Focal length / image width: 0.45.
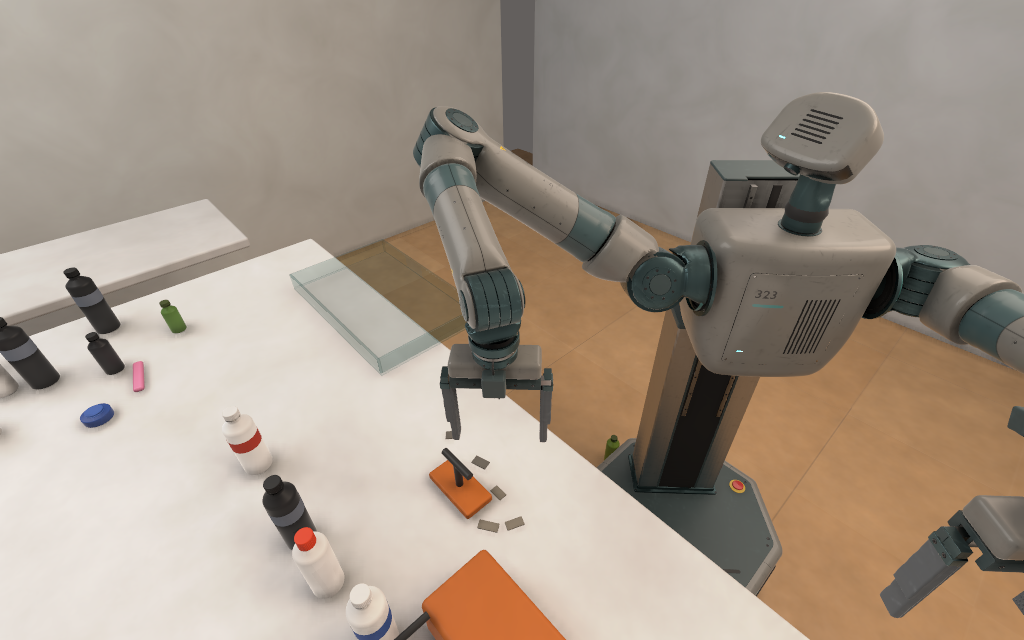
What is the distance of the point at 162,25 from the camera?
83.43 inches

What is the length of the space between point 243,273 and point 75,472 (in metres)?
0.784

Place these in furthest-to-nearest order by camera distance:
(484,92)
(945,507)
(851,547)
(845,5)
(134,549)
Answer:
1. (484,92)
2. (845,5)
3. (945,507)
4. (851,547)
5. (134,549)

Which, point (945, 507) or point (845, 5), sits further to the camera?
point (845, 5)

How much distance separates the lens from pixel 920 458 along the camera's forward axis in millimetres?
1915

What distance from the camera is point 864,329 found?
255.4cm

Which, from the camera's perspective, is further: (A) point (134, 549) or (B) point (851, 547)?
(B) point (851, 547)

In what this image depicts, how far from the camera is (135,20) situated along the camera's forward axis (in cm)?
205.4

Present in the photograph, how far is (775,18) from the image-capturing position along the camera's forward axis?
7.915 ft

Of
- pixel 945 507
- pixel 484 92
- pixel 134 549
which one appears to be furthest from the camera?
pixel 484 92

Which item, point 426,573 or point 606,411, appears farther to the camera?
point 606,411

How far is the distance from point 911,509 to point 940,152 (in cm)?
157.7

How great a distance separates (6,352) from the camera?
3.721 feet

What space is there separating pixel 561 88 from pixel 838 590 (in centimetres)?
336.0

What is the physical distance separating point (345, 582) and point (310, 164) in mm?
2571

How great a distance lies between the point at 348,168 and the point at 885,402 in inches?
122.15

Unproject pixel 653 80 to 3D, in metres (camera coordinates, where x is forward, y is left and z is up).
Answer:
(3.022, -0.888, 1.504)

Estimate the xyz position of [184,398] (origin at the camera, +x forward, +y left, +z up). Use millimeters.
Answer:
(1185, 806, -193)

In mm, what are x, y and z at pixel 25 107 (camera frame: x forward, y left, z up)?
(1951, 1972, 861)

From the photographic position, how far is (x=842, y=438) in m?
1.997

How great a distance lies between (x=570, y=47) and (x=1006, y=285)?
10.613 ft

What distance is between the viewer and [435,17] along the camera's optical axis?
9.633 ft

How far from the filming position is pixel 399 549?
2.892 ft
